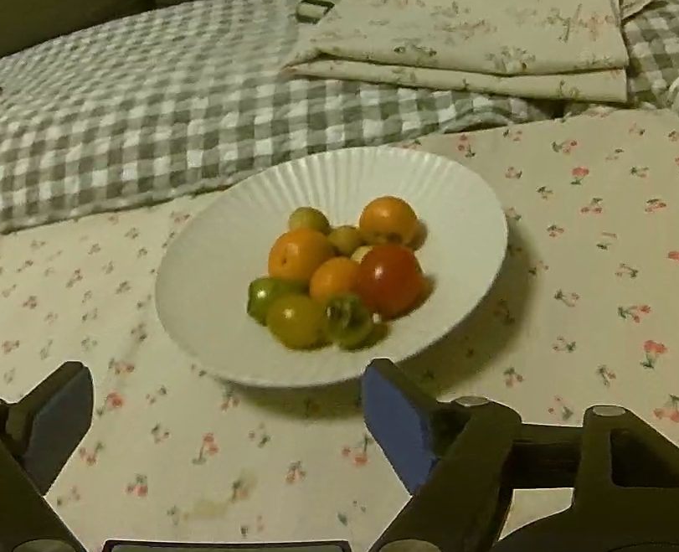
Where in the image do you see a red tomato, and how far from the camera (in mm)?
(392, 281), 329 mm

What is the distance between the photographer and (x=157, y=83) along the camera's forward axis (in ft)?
1.945

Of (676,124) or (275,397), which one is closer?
(275,397)

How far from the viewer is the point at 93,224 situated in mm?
528

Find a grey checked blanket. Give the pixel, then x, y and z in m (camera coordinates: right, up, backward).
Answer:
(103,138), at (-0.219, 0.128, -0.544)

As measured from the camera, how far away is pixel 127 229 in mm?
507

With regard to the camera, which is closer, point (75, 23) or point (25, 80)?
point (25, 80)

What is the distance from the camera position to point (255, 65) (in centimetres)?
58.7

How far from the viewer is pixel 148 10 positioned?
0.974 m

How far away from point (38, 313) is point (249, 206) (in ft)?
0.618

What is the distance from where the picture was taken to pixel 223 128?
52.4cm

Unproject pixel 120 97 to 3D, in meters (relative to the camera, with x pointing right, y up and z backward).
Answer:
(-0.217, 0.178, -0.580)

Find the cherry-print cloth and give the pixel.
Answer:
(605,314)

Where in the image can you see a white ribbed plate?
(463, 230)

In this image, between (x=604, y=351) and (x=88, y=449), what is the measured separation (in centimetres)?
29.0

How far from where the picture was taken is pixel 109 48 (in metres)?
0.815

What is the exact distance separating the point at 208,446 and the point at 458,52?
0.368m

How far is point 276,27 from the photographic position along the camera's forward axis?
0.706 m

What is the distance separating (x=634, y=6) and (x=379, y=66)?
9.96 inches

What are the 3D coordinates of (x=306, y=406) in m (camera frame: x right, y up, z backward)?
(-0.016, -0.070, -0.329)

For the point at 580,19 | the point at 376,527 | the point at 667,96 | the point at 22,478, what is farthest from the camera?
the point at 580,19
